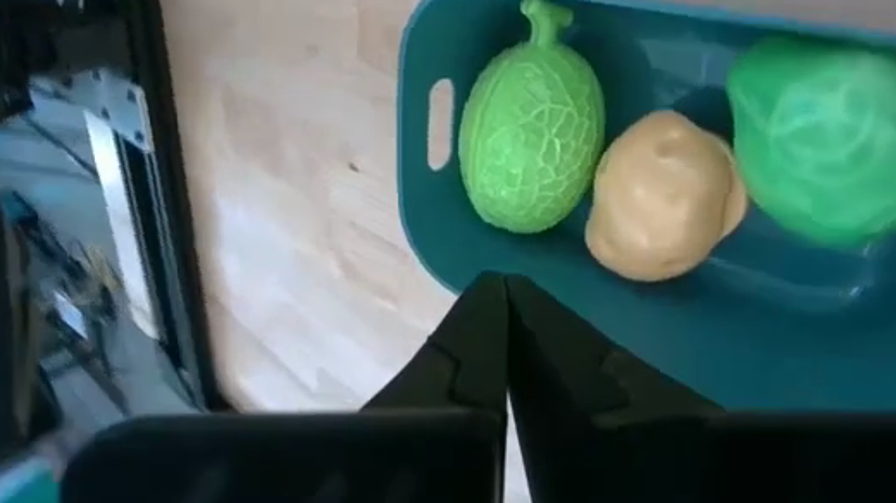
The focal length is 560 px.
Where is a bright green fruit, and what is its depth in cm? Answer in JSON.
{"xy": [535, 116], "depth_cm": 16.9}
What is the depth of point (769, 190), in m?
0.134
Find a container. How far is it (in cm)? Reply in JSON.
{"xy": [784, 329], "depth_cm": 17.6}
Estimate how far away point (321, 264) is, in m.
0.356
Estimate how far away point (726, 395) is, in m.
0.161
